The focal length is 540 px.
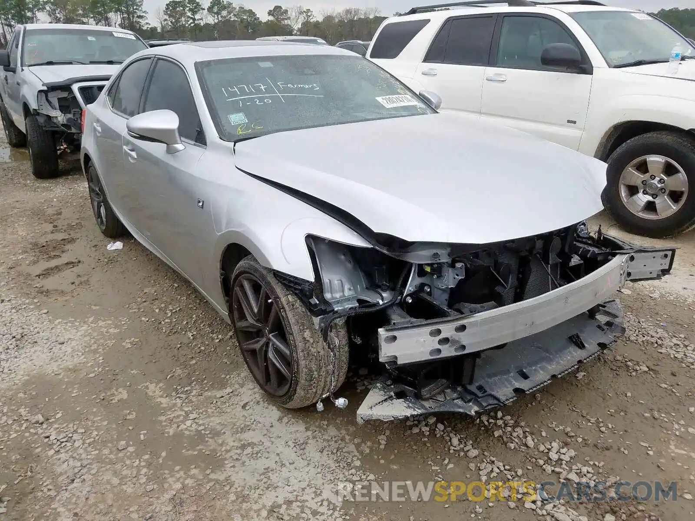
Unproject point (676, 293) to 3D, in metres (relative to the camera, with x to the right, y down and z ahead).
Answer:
(2.28, 0.23, 3.71)

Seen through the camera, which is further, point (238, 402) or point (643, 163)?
point (643, 163)

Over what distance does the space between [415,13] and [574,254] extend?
510 cm

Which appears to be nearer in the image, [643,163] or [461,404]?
[461,404]

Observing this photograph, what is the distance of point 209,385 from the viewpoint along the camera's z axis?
295 centimetres

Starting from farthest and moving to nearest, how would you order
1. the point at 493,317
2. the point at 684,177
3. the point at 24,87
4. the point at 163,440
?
the point at 24,87
the point at 684,177
the point at 163,440
the point at 493,317

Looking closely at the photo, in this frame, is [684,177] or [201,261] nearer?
[201,261]

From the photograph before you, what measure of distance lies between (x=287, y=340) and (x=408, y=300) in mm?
566

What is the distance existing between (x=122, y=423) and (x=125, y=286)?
174 centimetres

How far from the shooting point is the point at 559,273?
8.61 feet

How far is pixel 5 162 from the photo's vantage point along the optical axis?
870 centimetres

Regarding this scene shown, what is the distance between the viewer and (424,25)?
251 inches

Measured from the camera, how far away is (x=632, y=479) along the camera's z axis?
220cm

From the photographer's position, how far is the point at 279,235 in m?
2.26

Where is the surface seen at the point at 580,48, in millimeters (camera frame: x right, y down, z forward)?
(2138, -1947, 4918)

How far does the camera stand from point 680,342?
3117 millimetres

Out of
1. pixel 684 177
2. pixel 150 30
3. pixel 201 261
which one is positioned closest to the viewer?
pixel 201 261

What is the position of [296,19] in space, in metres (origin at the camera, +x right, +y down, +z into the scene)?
(-3.99, -19.04, 42.28)

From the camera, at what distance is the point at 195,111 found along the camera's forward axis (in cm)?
305

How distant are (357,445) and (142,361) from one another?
4.89ft

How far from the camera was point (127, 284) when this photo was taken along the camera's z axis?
4215 millimetres

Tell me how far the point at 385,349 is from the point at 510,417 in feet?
3.05

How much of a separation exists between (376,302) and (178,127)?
1.69 m
